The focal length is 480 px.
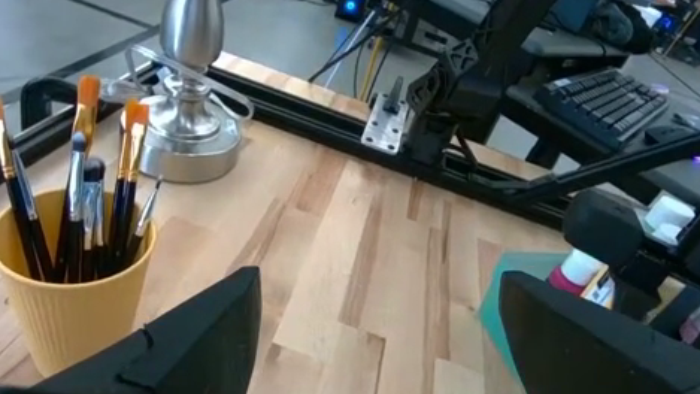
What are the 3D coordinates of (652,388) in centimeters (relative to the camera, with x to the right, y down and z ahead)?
(3.9, 2.5, 6.3)

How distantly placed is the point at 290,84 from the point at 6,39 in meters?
2.315

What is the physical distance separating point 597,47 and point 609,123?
342 mm

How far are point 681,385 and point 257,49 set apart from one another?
3251 mm

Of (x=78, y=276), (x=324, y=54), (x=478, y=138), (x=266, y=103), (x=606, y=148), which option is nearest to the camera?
(x=78, y=276)

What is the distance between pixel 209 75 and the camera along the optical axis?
0.672m

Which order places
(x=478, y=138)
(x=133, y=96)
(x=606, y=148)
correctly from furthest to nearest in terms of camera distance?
1. (x=478, y=138)
2. (x=606, y=148)
3. (x=133, y=96)

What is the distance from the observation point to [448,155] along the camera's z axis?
0.663 m

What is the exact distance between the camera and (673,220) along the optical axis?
38.6cm

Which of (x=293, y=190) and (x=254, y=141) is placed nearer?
(x=293, y=190)

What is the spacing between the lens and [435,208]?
592 millimetres

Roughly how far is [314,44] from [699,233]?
3.394 metres

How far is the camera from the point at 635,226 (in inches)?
11.44

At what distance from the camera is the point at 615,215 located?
293 millimetres

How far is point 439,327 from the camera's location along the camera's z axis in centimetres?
43.3

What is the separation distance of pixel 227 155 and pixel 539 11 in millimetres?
349

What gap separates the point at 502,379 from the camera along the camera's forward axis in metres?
0.406

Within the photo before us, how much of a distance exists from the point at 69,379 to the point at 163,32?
450mm

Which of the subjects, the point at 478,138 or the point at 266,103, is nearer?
the point at 266,103

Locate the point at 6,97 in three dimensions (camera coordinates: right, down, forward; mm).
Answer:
(-1418, -409, 1949)

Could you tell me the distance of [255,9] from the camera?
3.691 metres

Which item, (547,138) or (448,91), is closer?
(448,91)

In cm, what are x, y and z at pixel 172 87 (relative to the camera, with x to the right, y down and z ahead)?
(-17.8, -10.9, 47.9)
